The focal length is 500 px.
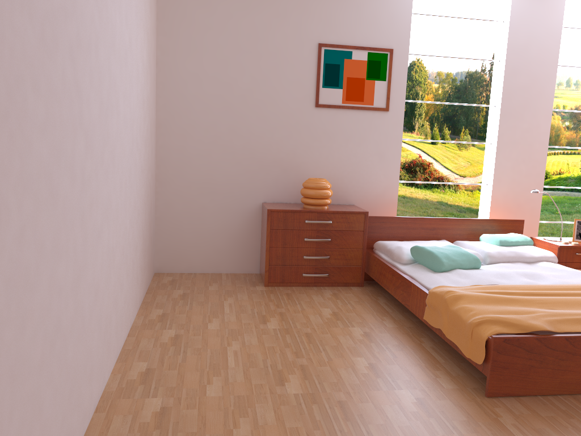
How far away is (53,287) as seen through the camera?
1490 mm

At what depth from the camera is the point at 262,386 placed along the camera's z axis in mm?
2351

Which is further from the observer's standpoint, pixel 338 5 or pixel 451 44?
pixel 451 44

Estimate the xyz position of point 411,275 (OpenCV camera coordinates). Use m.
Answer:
(0.81, 0.38, 3.36)

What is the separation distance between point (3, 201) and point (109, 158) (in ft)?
3.88

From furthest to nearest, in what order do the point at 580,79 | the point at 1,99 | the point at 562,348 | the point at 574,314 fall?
the point at 580,79 > the point at 574,314 > the point at 562,348 > the point at 1,99

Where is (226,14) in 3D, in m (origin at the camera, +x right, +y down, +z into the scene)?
(-0.51, -1.62, 4.01)

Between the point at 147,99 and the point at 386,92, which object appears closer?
the point at 147,99

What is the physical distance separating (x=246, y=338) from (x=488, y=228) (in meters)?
2.52

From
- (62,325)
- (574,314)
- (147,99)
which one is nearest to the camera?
(62,325)

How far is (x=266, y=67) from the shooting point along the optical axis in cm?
412

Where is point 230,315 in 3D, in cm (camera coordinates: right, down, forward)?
(-39, 64, 329)

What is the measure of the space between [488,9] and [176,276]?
513cm

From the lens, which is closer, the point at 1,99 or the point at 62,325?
the point at 1,99

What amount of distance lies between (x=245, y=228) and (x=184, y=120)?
1.03 metres

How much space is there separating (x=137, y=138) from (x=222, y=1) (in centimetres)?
159

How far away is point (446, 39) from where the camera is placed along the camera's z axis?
6.41 metres

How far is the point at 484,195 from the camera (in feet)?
15.4

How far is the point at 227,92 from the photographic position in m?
4.11

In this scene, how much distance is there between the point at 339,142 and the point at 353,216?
707 millimetres

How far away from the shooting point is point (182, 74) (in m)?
4.03

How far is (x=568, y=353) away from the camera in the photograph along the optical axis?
2368mm

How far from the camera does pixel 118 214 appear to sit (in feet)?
8.22
